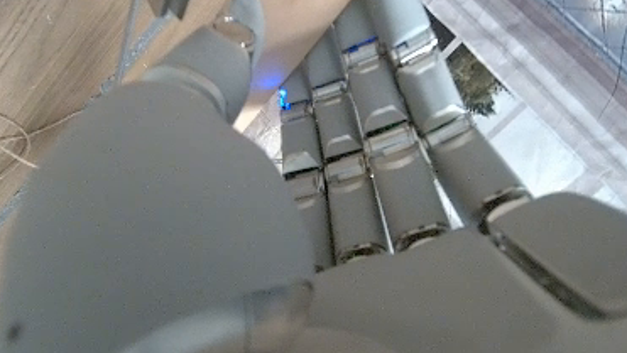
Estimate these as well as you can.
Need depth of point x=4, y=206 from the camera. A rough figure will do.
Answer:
Approximately 390 millimetres.
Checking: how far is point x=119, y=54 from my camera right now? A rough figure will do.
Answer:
Approximately 341 millimetres.
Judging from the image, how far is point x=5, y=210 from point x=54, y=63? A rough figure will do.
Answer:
Approximately 207 millimetres.
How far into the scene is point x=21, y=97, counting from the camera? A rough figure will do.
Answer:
Approximately 292 millimetres.
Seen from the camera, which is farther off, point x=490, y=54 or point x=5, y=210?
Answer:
Point x=490, y=54.
